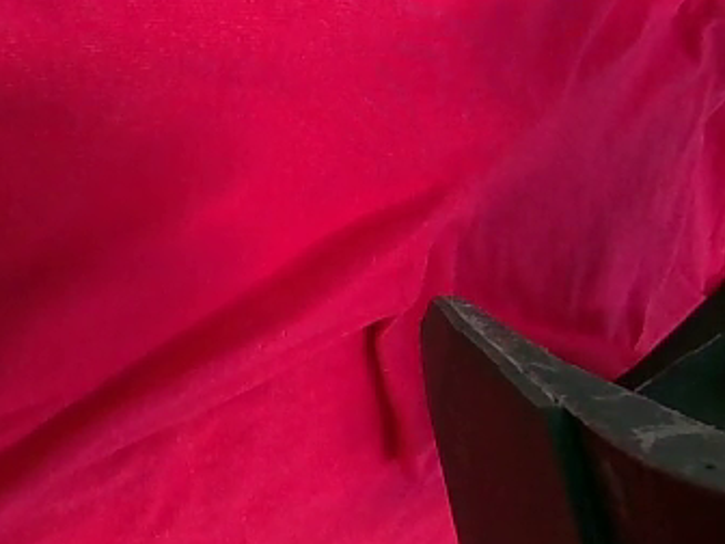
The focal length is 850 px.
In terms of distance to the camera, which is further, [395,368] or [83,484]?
[395,368]

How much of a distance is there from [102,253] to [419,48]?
9.5 centimetres

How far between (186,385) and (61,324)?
3.4 cm

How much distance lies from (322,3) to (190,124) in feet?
0.136

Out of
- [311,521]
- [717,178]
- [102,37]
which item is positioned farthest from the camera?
[717,178]

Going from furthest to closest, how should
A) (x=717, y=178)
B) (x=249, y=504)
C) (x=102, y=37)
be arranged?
(x=717, y=178), (x=249, y=504), (x=102, y=37)

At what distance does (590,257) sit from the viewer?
11.97 inches

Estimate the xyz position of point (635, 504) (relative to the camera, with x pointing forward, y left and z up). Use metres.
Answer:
(0.079, -0.023, -0.020)

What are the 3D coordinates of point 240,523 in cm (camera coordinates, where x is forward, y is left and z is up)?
(21.6, 3.1, -6.3)

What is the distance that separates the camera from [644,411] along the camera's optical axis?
3.94 inches

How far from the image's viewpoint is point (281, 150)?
0.602 feet

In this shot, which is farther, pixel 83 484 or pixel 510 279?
pixel 510 279

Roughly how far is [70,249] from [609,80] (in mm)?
190

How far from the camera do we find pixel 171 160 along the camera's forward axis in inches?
6.39

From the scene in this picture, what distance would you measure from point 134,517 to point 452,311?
9.5 centimetres

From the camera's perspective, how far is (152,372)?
0.581ft

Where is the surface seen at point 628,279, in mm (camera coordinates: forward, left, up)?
(325, -94, -2)

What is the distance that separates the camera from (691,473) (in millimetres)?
77

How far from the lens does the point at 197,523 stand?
0.204 m

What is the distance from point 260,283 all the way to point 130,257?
0.123 feet

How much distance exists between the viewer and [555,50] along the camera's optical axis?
251 mm

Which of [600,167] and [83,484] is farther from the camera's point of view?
[600,167]

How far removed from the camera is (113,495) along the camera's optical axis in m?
0.182
